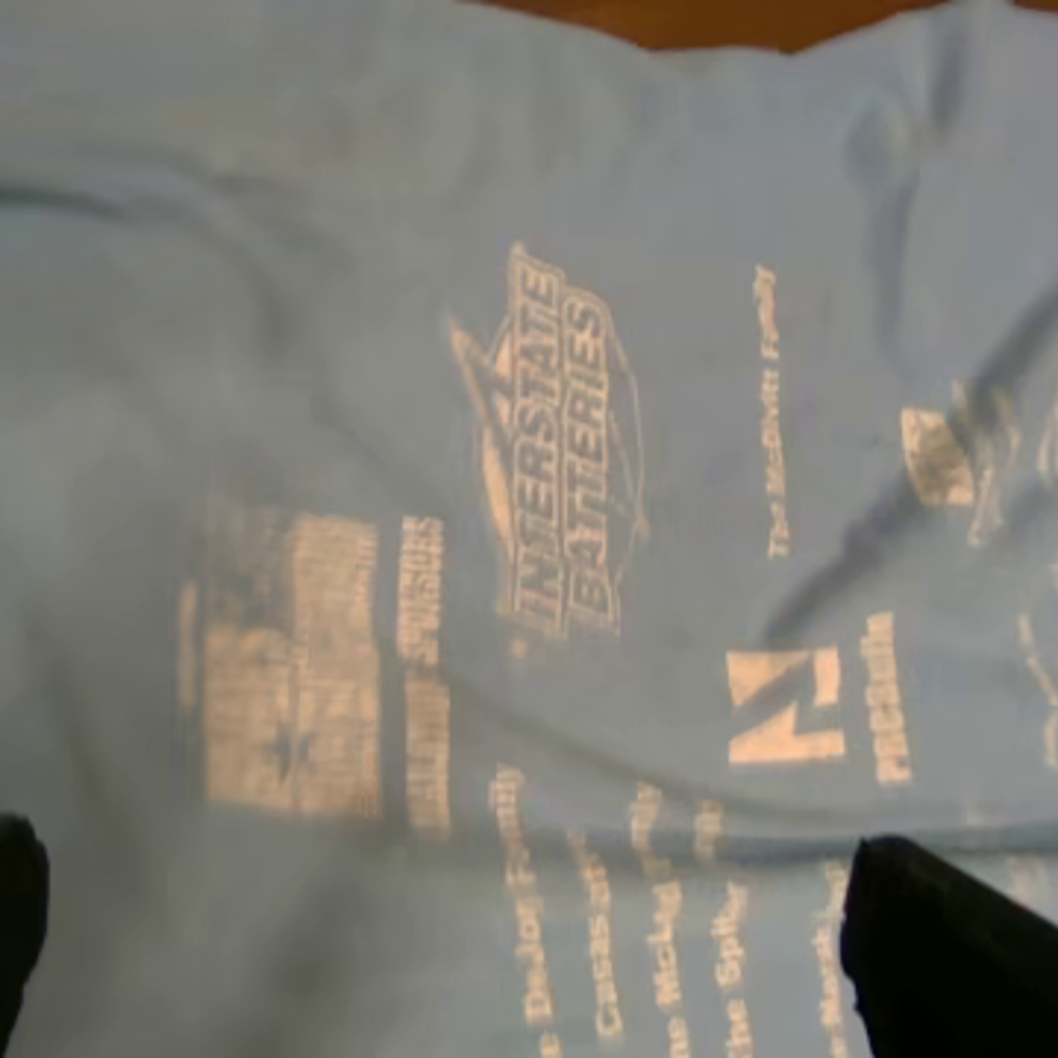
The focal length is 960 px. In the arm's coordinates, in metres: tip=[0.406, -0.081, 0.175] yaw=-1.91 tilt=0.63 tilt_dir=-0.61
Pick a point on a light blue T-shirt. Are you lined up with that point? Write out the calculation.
Light blue T-shirt: pixel (480, 468)
Going straight down, the gripper lands at: (320, 739)
Error right in the picture ≈ 0.046 m
Error up in the picture ≈ 0.082 m
Picture right, in the arm's axes = (cos(yaw), sin(yaw)) = (cos(-1.91), sin(-1.91)) = (-0.333, -0.943)
Picture up, in the arm's axes = (-sin(yaw), cos(yaw)) = (0.943, -0.333)
Move = error right * picture right + error up * picture up = 0.046 * (-0.333, -0.943) + 0.082 * (0.943, -0.333) = (0.062, -0.071) m
Target = tip + move = (0.406, -0.081) + (0.062, -0.071) = (0.468, -0.152) m
Distance to move = sqrt(0.062^2 + (-0.071)^2) = 0.094 m
Lined up (within 0.02 m)? 0.094 >= 0.02, so no
